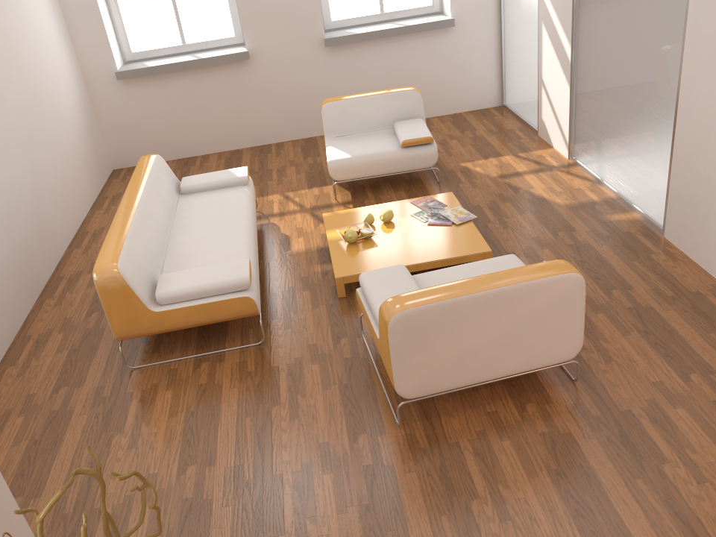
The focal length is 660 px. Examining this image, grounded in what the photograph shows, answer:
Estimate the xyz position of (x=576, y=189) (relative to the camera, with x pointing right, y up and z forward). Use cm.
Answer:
(169, 62, 515)

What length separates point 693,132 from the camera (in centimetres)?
381

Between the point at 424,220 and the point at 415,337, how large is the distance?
1.91 m

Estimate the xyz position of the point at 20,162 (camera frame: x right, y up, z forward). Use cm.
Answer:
(-246, 78, 479)

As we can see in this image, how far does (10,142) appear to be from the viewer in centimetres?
467

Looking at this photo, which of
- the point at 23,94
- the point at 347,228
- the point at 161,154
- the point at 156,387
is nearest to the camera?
the point at 156,387

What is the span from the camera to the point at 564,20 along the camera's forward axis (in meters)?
5.26

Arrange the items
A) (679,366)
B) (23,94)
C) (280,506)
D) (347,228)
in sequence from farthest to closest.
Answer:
1. (23,94)
2. (347,228)
3. (679,366)
4. (280,506)

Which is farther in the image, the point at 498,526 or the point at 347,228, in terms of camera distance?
the point at 347,228

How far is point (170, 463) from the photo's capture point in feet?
10.1

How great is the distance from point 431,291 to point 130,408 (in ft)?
5.76

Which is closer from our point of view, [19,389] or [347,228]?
[19,389]

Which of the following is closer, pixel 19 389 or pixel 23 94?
pixel 19 389

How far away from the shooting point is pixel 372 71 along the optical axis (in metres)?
6.91

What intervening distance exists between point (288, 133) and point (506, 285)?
186 inches

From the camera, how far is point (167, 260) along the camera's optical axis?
4.13 meters

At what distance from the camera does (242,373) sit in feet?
11.9

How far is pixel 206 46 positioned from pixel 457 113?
277 centimetres

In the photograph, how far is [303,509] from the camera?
2.76m

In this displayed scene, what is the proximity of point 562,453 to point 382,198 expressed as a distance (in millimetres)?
3041

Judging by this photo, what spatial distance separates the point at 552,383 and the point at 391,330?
0.96 metres

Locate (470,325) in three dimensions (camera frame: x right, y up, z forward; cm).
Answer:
(49, -25, 289)

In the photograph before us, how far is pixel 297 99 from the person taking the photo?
6.95 m
